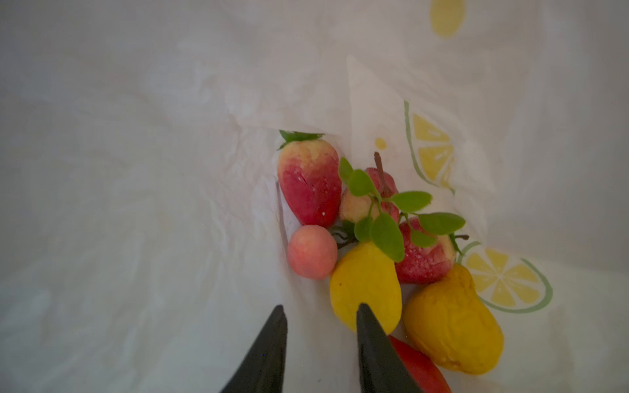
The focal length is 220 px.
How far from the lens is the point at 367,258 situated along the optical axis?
151 mm

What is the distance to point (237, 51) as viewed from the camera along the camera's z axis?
0.761 feet

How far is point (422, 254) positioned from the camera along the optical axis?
0.571 feet

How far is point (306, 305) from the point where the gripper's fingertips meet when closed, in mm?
81

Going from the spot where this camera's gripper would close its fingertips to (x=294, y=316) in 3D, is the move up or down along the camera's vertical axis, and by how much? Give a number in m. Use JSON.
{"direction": "down", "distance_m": 0.036}

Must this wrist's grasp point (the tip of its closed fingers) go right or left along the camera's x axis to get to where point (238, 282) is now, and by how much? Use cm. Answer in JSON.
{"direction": "left", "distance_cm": 5.8}

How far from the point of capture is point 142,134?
0.567 ft

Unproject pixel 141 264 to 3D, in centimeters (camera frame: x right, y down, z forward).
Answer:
(-12.2, 4.6, 14.9)

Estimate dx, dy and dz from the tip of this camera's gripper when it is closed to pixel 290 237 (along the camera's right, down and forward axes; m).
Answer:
(-0.024, -0.015, 0.088)

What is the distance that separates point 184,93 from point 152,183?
8.3 cm

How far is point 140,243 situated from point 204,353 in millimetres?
82

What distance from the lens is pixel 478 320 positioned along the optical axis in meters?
0.16

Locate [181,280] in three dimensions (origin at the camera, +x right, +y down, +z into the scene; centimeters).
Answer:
(-9.6, 5.8, 15.1)

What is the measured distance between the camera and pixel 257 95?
22.2 centimetres

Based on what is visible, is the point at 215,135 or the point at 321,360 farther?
the point at 215,135

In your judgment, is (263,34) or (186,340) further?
(263,34)

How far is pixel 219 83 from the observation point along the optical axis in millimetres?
212

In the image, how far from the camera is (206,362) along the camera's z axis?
13.9 cm

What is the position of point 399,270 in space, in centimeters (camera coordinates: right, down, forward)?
(6.2, 5.9, 17.5)

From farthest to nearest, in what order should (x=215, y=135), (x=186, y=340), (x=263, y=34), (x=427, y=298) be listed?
1. (x=263, y=34)
2. (x=215, y=135)
3. (x=427, y=298)
4. (x=186, y=340)

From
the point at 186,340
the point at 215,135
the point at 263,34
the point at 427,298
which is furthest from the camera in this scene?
the point at 263,34

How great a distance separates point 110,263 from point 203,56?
0.602 ft

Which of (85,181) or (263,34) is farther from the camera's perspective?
(263,34)

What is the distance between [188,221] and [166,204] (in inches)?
0.80

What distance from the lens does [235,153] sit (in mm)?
193

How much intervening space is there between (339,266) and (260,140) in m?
0.13
